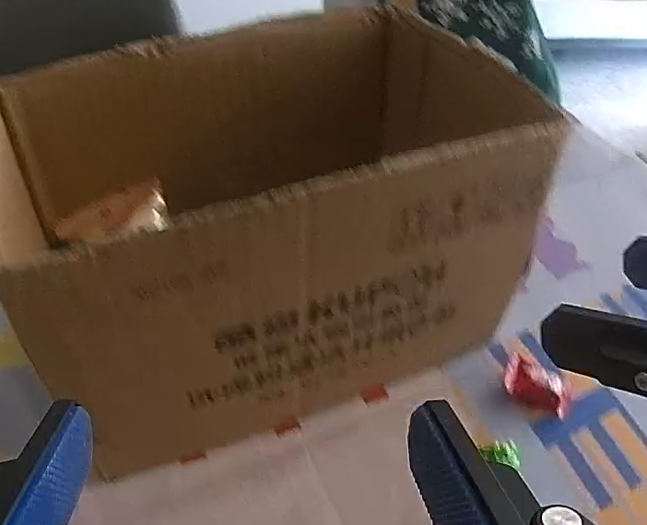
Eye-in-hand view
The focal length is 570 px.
Point (229, 467) sits 26 cm from the camera.
The range from the camera to point (636, 131) is 204 cm.
In camera coordinates, point (471, 229) has a depth of 23 cm.
